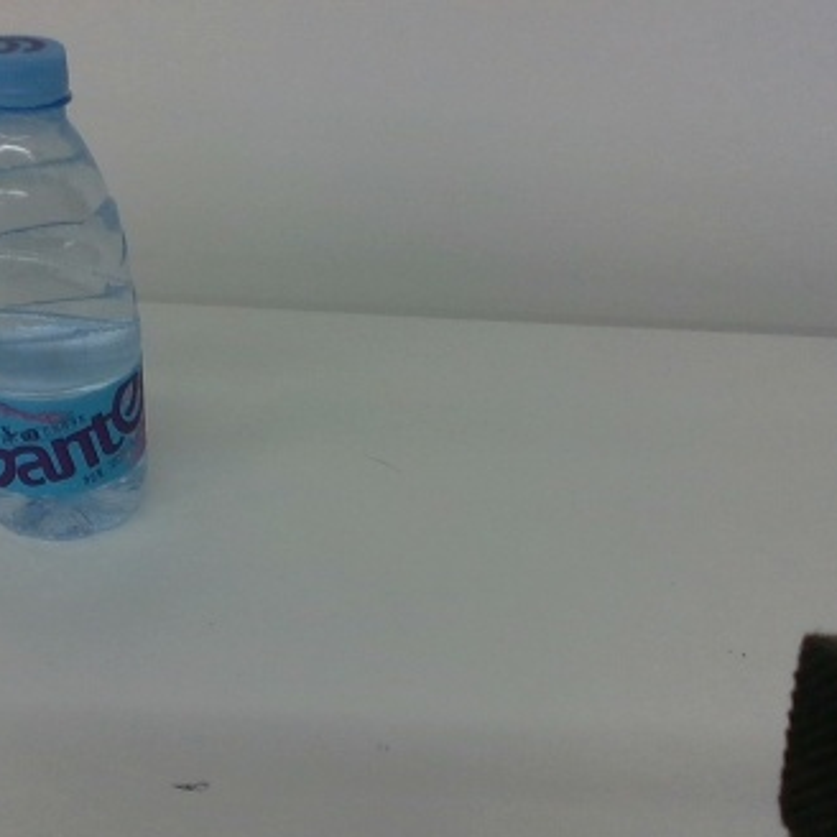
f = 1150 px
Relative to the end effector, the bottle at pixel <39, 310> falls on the left.
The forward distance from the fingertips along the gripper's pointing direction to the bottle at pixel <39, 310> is 25.9 centimeters.
